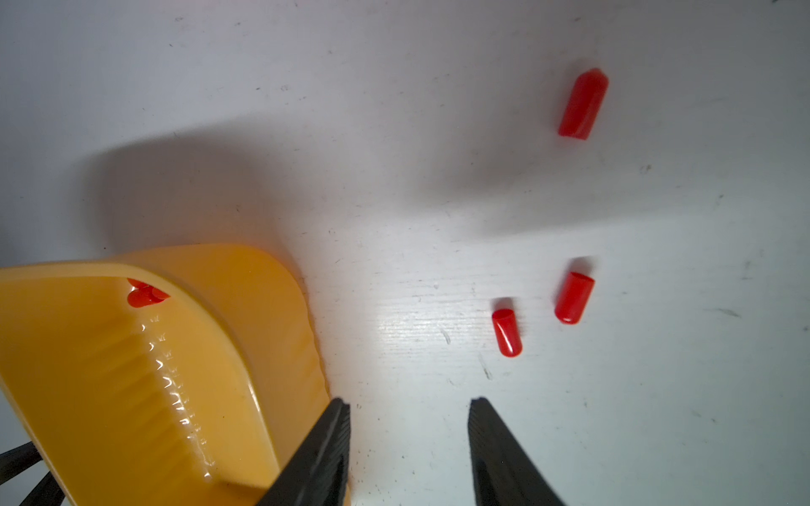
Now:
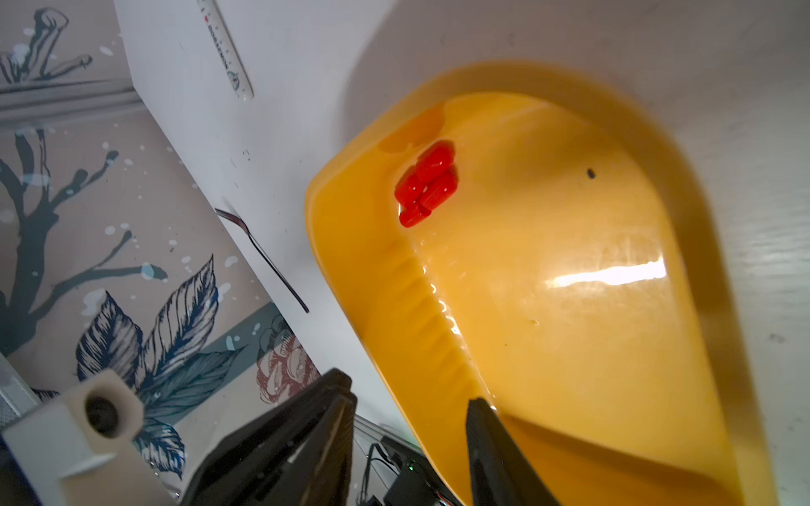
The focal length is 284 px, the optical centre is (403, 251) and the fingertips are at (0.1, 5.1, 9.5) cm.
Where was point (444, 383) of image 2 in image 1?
[155, 460]
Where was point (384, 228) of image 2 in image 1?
[105, 304]
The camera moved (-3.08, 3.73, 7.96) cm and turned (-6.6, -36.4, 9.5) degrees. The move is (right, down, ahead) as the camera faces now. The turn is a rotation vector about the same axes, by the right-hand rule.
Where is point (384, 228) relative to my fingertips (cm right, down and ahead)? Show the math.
Same point in image 1: (105, 304)
Lens distortion: small, but non-square pixels can throw off triangulation
Estimated depth ≈ 17.8 cm
Right of the camera = (x − centre x) × depth ÷ focal length = (384 − 403) × 17.8 ÷ 284 = -1.2 cm
Down from the camera = (y − centre y) × depth ÷ focal length = (228 − 251) × 17.8 ÷ 284 = -1.4 cm
From the fingertips = (right, down, depth) − fingertips = (-1.2, -1.4, 17.8) − (0.1, 5.1, 9.5) = (-1.3, -6.5, 8.3) cm
Would the fingertips close on that exact spot? no
